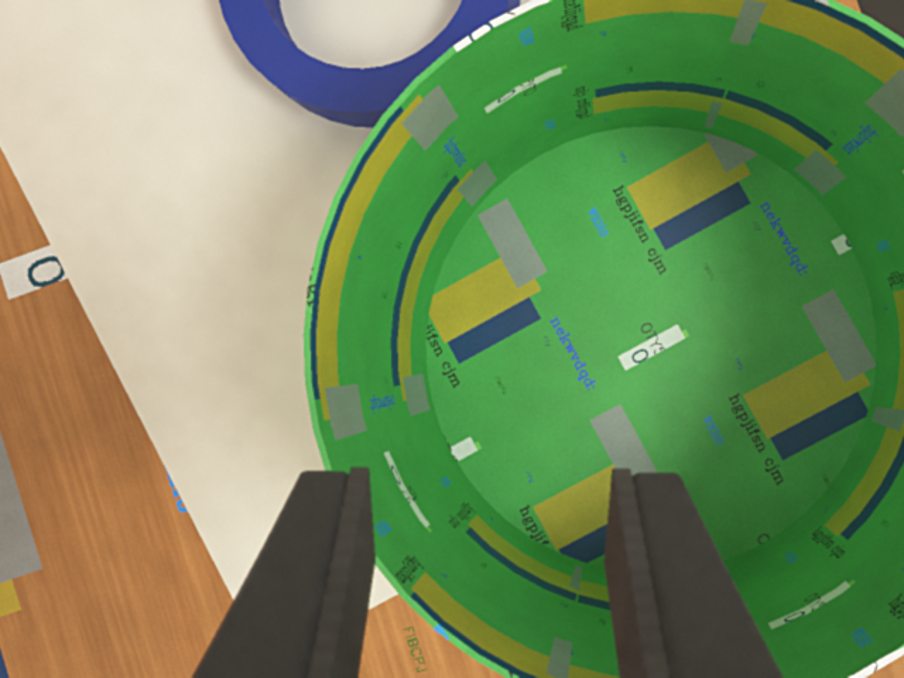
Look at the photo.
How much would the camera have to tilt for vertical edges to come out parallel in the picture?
81°
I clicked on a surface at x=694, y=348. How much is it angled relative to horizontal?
0°
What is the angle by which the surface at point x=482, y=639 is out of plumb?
0°
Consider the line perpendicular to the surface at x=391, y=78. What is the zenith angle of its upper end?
0°
